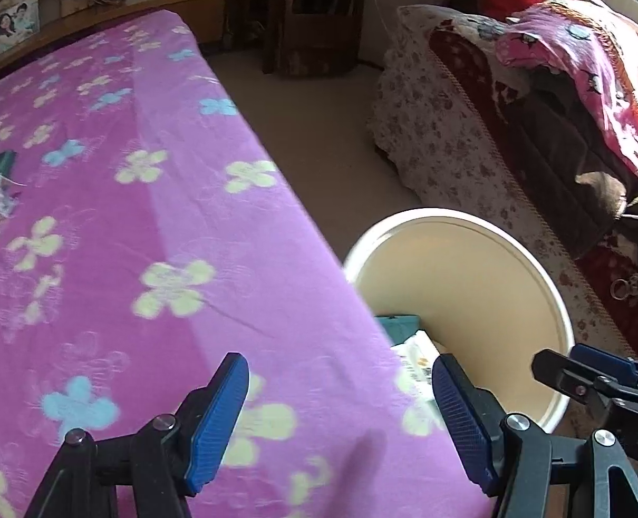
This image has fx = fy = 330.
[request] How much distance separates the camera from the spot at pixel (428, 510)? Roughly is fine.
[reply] 105 millimeters
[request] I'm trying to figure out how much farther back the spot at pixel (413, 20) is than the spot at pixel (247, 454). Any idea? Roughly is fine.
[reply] 471 millimeters
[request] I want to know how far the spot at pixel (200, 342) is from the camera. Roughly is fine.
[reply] 139 millimeters
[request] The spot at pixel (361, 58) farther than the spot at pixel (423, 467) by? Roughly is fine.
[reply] 1245 millimeters
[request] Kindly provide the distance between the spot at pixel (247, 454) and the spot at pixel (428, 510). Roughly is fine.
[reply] 85 millimeters
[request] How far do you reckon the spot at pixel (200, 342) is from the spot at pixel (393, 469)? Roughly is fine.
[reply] 104 millimeters
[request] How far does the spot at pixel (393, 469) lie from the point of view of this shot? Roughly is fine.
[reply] 117 millimeters
